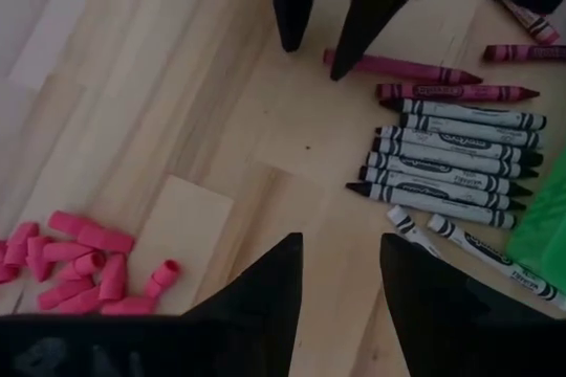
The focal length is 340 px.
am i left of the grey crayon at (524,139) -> Yes
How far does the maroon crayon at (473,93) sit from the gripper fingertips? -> About 0.136 m
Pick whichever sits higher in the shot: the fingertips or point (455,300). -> The fingertips
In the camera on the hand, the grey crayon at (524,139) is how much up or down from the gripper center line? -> Up: 0.019 m
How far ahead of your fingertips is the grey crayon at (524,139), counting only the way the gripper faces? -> About 0.088 m
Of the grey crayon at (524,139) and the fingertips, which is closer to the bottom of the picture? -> The fingertips
